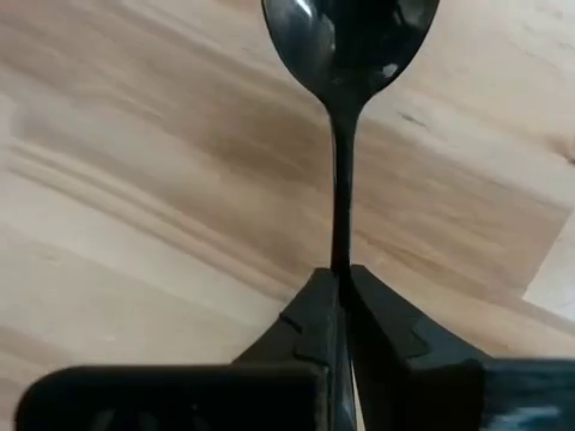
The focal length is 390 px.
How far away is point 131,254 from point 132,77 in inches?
2.26

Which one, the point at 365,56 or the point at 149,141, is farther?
the point at 149,141

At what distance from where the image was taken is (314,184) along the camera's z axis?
0.126 m

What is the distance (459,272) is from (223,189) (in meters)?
0.083

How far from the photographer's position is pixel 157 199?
0.425 feet

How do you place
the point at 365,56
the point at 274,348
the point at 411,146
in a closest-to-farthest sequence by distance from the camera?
1. the point at 274,348
2. the point at 365,56
3. the point at 411,146

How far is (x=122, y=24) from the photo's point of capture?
4.73 inches

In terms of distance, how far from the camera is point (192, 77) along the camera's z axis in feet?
0.400

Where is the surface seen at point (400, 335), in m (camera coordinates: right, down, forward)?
(0.020, 0.021, 0.066)

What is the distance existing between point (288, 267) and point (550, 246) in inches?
3.45

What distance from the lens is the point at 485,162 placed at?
0.121m

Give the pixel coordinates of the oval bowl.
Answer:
(351, 29)

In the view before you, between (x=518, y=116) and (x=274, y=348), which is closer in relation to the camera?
(x=274, y=348)

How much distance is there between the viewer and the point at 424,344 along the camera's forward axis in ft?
0.208

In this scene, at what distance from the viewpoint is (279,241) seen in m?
0.130

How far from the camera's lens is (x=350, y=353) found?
0.091 meters

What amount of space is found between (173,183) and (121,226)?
0.023 meters

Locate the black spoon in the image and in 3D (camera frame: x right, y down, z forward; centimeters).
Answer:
[347,72], at (1.6, -3.7, 10.0)

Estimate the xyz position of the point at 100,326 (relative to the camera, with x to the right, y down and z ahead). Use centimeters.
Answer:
(-6.6, 3.9, 13.9)
